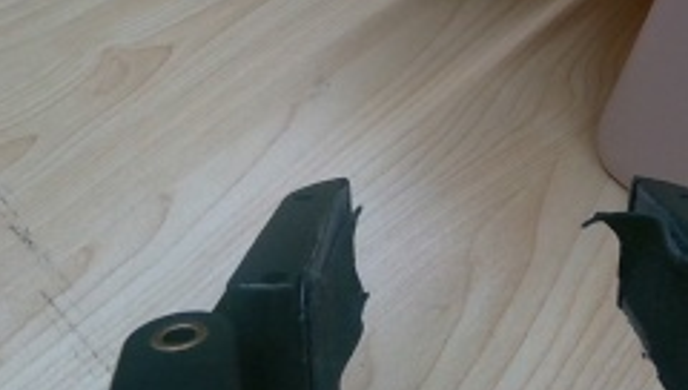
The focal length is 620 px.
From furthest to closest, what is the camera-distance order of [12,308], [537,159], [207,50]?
1. [207,50]
2. [537,159]
3. [12,308]

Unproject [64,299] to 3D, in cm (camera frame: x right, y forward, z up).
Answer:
(-9.7, 23.5, -3.7)

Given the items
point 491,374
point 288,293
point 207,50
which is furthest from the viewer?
point 207,50

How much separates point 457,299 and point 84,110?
172mm

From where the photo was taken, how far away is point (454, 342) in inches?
8.54

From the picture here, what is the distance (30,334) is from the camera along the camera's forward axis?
22.9 cm

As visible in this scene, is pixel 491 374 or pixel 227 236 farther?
pixel 227 236

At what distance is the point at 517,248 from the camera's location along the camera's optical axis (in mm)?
235

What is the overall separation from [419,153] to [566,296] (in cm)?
8.4

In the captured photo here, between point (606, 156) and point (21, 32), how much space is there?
0.257 metres

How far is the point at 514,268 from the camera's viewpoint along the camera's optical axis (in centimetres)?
23.1

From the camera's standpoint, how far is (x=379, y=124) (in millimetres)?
268

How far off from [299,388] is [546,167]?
19.7 centimetres

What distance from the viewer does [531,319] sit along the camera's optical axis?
0.720 ft

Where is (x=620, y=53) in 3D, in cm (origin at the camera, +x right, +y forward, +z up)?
(13.2, 28.5, 6.8)

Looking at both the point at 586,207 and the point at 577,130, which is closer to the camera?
the point at 586,207

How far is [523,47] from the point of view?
0.289 m

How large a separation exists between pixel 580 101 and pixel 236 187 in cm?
15.3

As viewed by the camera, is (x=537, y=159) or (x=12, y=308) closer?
(x=12, y=308)

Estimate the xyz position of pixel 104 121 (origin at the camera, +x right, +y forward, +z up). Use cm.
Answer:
(-9.5, 27.5, 2.9)

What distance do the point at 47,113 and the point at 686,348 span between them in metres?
0.264

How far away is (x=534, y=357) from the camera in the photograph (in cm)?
21.2

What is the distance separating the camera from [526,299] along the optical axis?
224 millimetres
